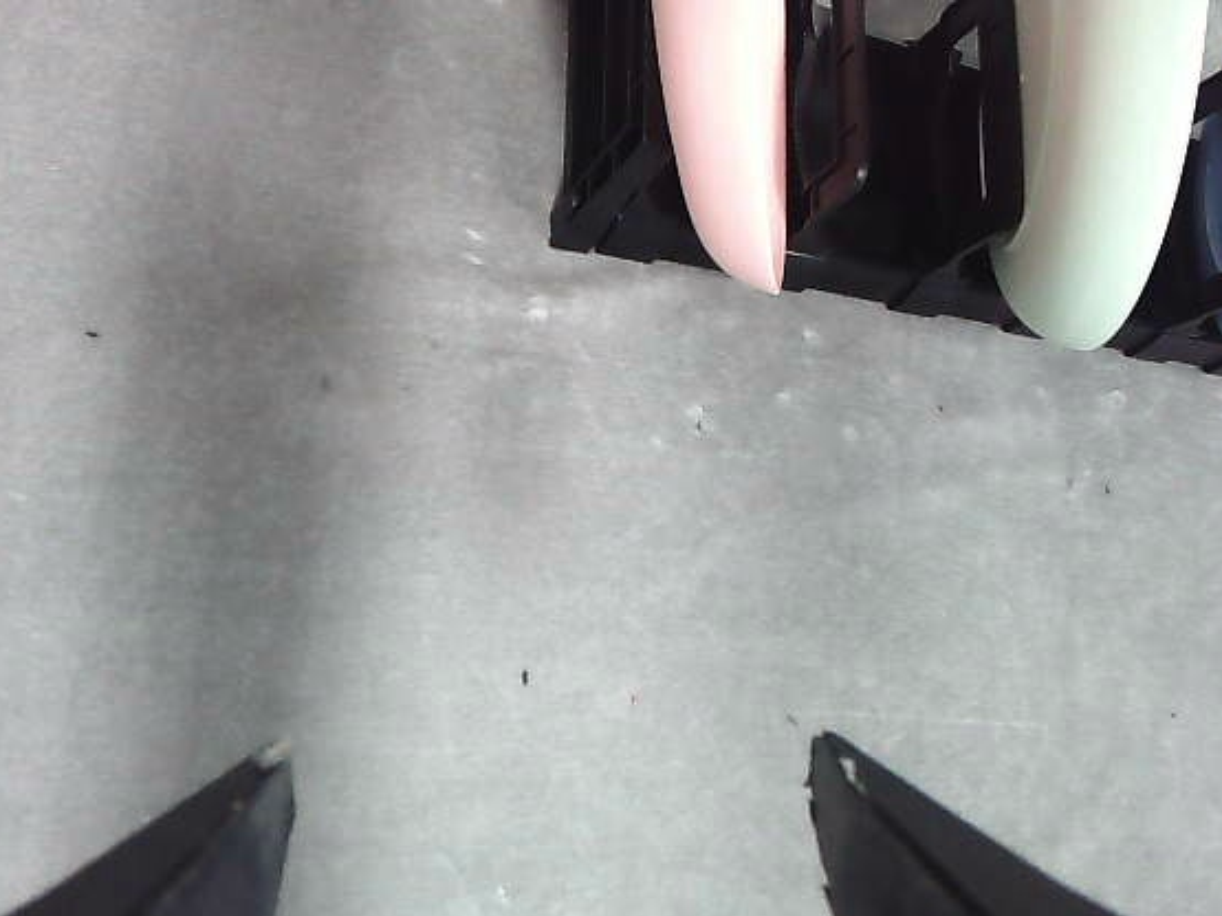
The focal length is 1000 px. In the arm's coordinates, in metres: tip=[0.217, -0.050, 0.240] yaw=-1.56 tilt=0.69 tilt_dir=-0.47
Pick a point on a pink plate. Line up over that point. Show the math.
Pink plate: pixel (727, 122)
Where the gripper would land: (317, 776)
Error right in the image: about 0.085 m
Error up in the image: about 0.174 m
Image right, in the arm's axes = (cos(yaw), sin(yaw)) = (cos(-1.56), sin(-1.56)) = (0.011, -1.000)
Image up, in the arm's axes = (-sin(yaw), cos(yaw)) = (1.000, 0.011)
Move = error right * image right + error up * image up = 0.085 * (0.011, -1.000) + 0.174 * (1.000, 0.011) = (0.175, -0.083) m
Goal = tip + move = (0.217, -0.050) + (0.175, -0.083) = (0.392, -0.133) m
Length of the move = sqrt(0.175^2 + (-0.083)^2) = 0.194 m
Lined up to begin with (within 0.02 m)? 0.194 >= 0.02, so no
